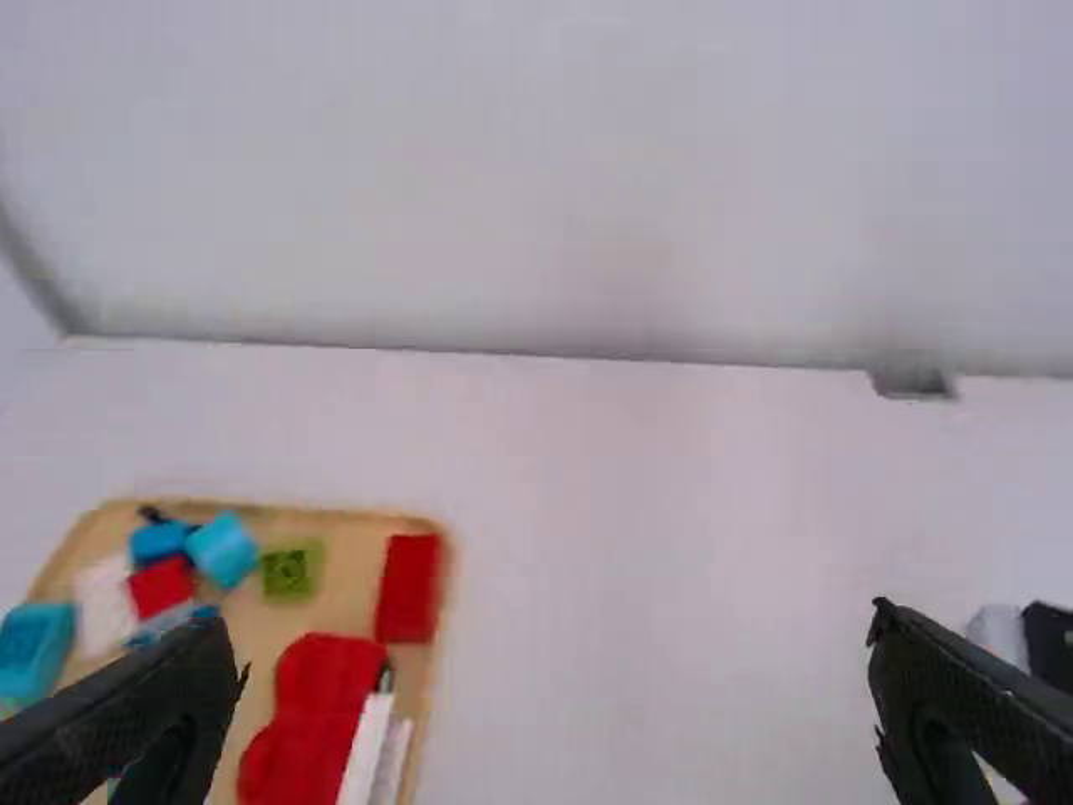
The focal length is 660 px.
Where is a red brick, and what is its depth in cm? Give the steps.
Pixel: (408, 587)
Edges: (405, 643), (415, 534)
Apparent size = √((415 - 405)² + (643 - 534)²) = 109 px
True size ≈ 6.7 cm
Distance = focal length × true size / apparent size = 660 × 6.7 / 109 = 40.6 cm
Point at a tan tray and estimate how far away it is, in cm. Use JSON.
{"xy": [317, 517], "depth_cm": 45.5}
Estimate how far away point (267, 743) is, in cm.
33.3
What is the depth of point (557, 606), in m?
0.416
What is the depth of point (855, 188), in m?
0.465
